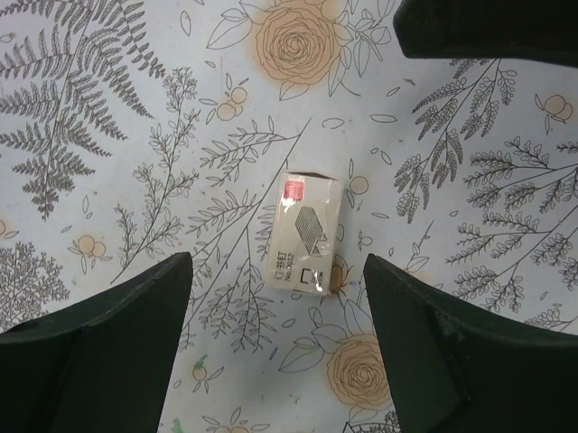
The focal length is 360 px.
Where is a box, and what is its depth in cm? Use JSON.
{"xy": [302, 247], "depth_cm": 16.4}
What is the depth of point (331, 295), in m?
0.183
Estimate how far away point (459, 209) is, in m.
0.174
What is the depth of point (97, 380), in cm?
7.3
